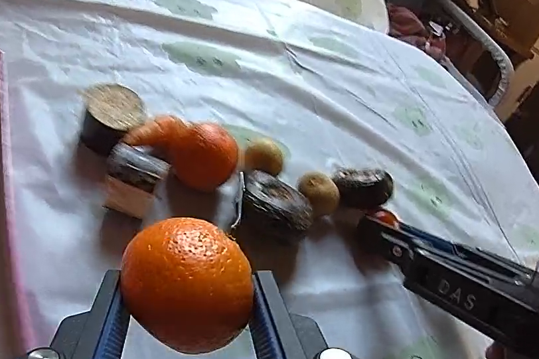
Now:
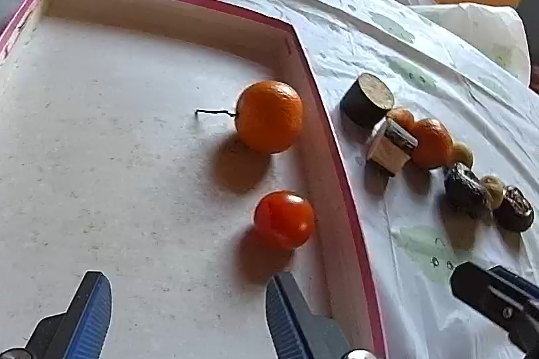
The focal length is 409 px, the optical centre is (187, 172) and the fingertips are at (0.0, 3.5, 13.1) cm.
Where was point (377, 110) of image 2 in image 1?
[114, 134]
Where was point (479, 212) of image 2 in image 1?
[291, 234]
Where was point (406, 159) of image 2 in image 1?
[154, 196]
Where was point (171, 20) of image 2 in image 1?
out of view
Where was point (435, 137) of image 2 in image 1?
[207, 150]
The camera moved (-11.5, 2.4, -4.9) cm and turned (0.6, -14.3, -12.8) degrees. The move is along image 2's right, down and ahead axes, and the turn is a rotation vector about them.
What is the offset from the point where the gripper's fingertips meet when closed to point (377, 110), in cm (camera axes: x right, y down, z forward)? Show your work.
In image 1: (114, 134)
Lens distortion: too large to triangulate
Depth by eye ≈ 26.7 cm
Right of the camera ≈ 13.5 cm
Down from the camera ≈ -4.4 cm
Offset = (right, down, depth) - fingertips = (13.5, -4.4, 26.7) - (0.0, 3.5, 13.1) = (13.5, -7.9, 13.6) cm
Between the fingers? no
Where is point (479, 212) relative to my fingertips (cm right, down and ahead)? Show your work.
In image 1: (291, 234)
Lens distortion: too large to triangulate
Depth by eye ≈ 23.4 cm
Right of the camera ≈ 20.6 cm
Down from the camera ≈ 2.8 cm
Offset = (right, down, depth) - fingertips = (20.6, 2.8, 23.4) - (0.0, 3.5, 13.1) = (20.6, -0.7, 10.3) cm
Between the fingers? no
